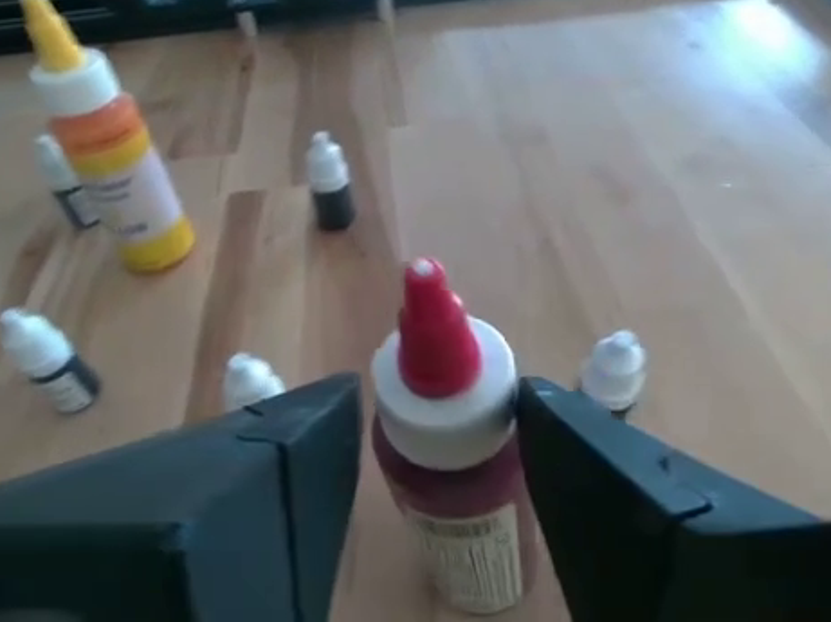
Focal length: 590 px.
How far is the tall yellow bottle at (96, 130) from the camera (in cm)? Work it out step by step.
Real size ≈ 3.3 cm
Endpoints: (63, 149), (137, 108)
Size in the image = √((137 − 63)² + (149 − 108)²) = 85 px
Distance = focal length × real size ÷ size in the image = 590 × 3.3 ÷ 85 = 22.9 cm
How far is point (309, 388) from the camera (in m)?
0.10
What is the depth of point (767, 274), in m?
0.24
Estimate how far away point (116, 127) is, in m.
0.23
